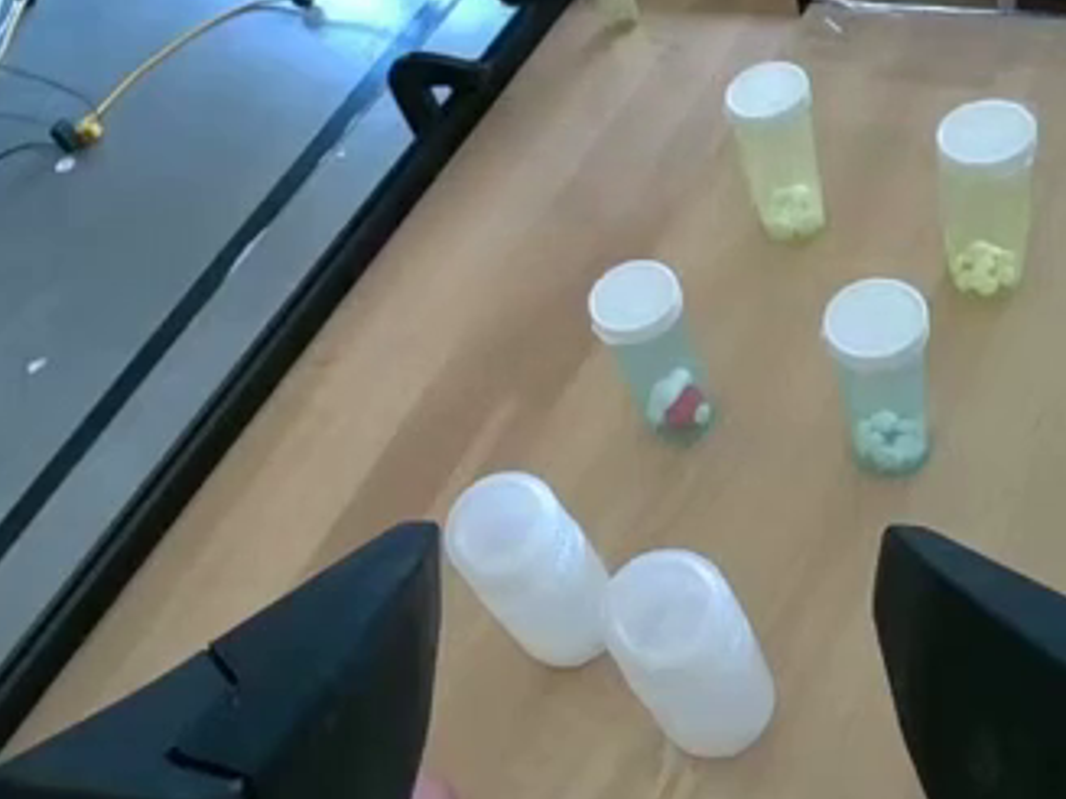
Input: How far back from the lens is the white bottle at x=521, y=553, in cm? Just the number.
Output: 26.7
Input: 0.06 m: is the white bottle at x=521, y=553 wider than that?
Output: Nope
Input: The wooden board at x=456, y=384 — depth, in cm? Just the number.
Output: 58.6
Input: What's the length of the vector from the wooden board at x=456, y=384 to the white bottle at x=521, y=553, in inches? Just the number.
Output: 12.9
